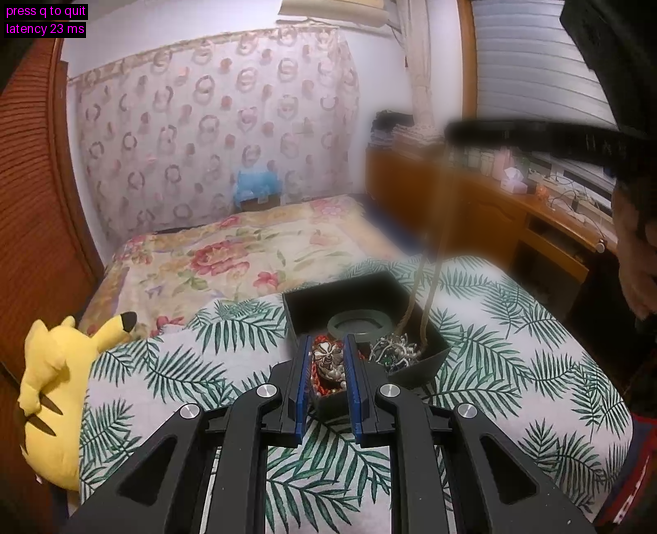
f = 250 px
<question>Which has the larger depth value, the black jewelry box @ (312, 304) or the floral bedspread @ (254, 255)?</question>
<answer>floral bedspread</answer>
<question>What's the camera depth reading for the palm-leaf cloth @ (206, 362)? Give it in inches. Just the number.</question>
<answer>10.1</answer>
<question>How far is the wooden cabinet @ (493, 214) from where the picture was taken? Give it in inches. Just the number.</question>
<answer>43.4</answer>
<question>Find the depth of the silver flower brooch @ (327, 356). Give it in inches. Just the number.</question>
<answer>8.9</answer>
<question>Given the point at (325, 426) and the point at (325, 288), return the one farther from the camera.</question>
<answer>point at (325, 288)</answer>
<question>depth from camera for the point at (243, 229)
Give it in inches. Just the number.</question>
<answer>46.7</answer>
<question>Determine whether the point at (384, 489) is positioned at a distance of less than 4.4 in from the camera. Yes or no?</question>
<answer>no</answer>
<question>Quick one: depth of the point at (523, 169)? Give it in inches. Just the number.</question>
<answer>42.4</answer>
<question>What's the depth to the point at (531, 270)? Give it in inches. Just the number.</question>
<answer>46.8</answer>
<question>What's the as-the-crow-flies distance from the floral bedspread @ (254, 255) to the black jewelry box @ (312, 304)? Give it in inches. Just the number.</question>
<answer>30.7</answer>
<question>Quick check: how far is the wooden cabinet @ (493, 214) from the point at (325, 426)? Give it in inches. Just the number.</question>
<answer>52.9</answer>
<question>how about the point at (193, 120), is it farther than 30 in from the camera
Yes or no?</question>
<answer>yes</answer>
